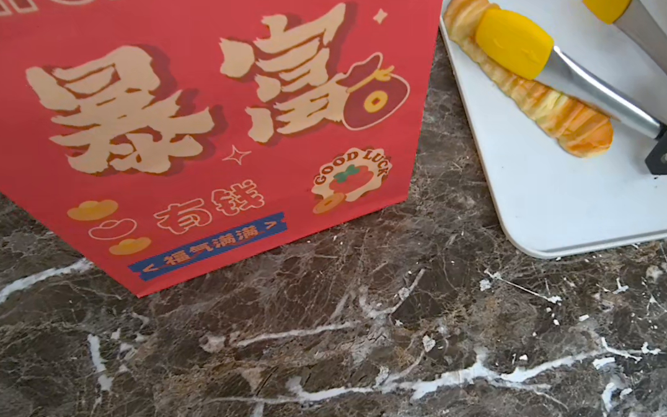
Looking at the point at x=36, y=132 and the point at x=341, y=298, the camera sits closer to the point at x=36, y=132.
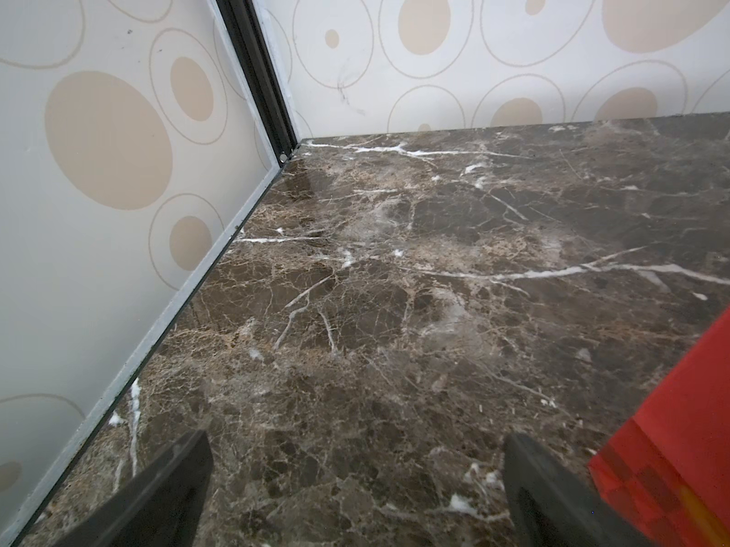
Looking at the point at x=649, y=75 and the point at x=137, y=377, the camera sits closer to the point at x=137, y=377.
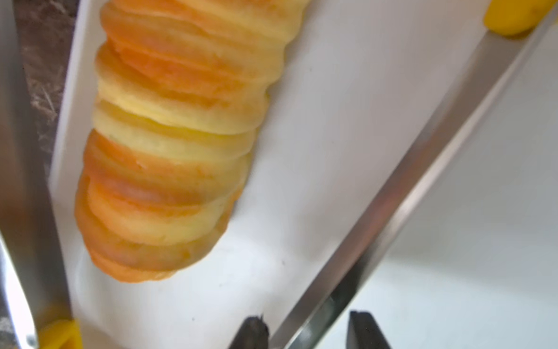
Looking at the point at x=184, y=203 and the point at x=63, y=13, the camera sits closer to the point at x=184, y=203.
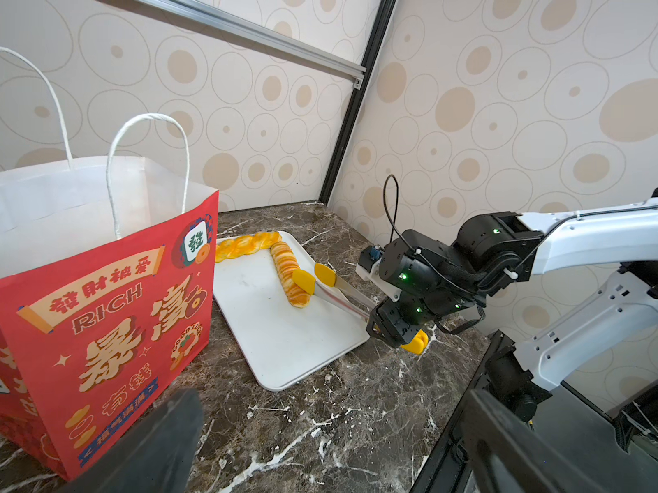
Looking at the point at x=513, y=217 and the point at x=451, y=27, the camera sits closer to the point at x=513, y=217.
